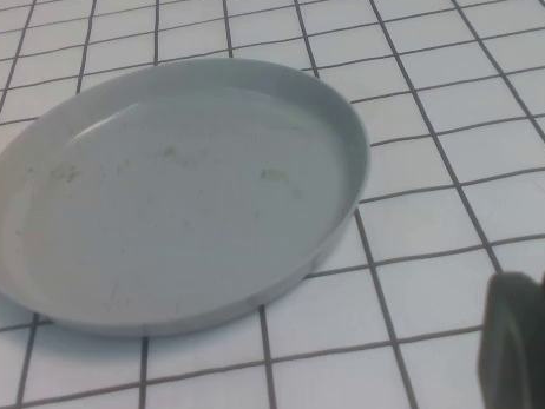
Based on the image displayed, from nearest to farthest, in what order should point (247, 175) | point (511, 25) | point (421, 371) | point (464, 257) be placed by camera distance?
1. point (421, 371)
2. point (464, 257)
3. point (247, 175)
4. point (511, 25)

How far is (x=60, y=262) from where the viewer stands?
12.90 inches

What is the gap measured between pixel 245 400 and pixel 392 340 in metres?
0.060

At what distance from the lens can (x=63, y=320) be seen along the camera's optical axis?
287 millimetres

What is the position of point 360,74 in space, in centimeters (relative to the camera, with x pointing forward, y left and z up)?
(41.8, -5.1, 7.6)

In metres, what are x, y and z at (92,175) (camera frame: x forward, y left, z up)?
(0.375, 0.094, 0.015)

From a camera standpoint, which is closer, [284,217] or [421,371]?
[421,371]

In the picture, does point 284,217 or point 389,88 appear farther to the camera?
point 389,88

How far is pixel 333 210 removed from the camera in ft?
1.075

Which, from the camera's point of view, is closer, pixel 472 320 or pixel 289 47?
pixel 472 320

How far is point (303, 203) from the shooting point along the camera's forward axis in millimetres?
336

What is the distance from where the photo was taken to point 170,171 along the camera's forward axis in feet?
1.209

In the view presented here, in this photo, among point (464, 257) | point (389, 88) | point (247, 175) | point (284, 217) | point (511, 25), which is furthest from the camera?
point (511, 25)

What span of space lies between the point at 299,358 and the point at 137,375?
0.063m

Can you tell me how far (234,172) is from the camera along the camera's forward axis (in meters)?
0.360

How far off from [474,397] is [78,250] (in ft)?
0.607

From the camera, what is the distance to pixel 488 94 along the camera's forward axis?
1.262ft

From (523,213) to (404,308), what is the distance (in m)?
0.075

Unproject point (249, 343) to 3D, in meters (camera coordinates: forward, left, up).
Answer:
(0.283, 0.009, -0.055)

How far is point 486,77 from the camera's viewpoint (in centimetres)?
39.8

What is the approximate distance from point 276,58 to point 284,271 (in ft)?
0.602

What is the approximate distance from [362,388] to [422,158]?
5.30 inches

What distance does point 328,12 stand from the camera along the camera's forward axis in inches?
18.86
